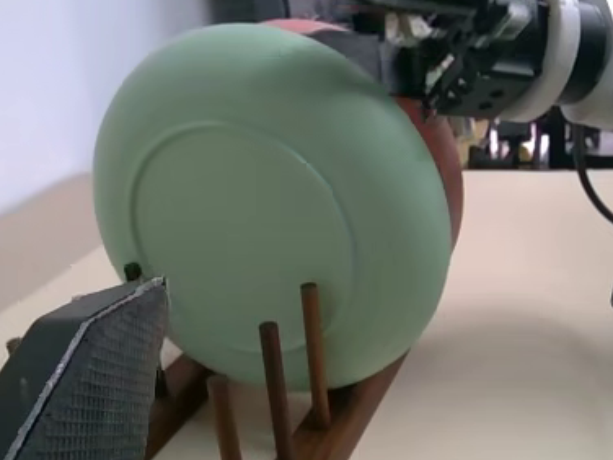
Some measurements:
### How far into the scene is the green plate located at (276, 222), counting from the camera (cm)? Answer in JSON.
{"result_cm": 28.5}

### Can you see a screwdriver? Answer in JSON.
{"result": false}

